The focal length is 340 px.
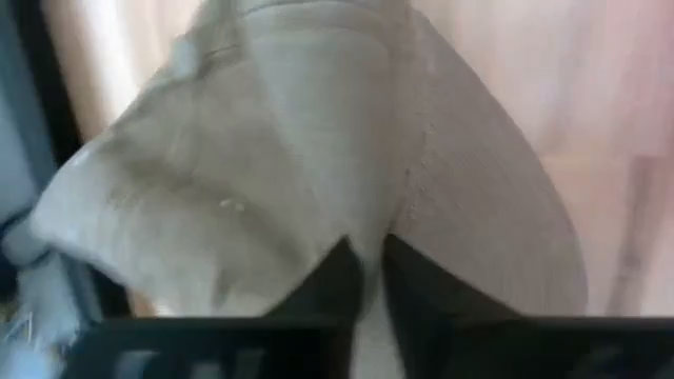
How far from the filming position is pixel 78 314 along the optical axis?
20.3 centimetres

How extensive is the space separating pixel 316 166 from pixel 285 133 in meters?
0.018

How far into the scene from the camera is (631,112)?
11.0cm

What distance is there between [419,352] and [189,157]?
121 mm

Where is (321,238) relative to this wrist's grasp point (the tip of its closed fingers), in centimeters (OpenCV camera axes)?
(-1.7, -0.1, 2.8)

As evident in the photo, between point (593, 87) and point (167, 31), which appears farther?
point (167, 31)

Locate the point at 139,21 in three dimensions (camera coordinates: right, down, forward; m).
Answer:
(-0.086, -0.074, 0.145)

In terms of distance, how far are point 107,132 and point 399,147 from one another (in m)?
0.127

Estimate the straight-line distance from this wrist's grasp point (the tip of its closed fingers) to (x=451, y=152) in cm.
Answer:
4.9

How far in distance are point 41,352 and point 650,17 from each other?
345 mm

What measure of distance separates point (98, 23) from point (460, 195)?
173 millimetres

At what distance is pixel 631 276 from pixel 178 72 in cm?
19.3

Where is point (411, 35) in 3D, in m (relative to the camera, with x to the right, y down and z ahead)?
(0.025, -0.055, 0.118)

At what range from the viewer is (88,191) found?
14.2 cm

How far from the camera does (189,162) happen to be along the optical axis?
0.480 ft

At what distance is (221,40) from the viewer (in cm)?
13.2

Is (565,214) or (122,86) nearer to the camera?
(565,214)

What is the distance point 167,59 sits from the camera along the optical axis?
0.469 ft

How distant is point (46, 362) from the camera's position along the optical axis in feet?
0.716

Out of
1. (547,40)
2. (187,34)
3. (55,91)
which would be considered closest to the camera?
(547,40)

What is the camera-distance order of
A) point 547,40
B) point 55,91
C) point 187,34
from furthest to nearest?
1. point 55,91
2. point 187,34
3. point 547,40

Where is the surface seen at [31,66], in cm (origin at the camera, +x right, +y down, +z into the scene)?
(-14.4, -5.9, 15.7)

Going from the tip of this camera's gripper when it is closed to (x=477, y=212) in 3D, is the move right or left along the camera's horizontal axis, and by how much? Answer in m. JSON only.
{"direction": "right", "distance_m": 0.042}

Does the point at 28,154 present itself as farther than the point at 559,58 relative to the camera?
Yes

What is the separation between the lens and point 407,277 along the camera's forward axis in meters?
0.078

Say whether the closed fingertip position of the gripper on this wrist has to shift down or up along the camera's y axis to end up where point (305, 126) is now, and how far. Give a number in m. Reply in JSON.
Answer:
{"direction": "up", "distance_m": 0.045}

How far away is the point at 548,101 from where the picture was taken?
11.5 centimetres
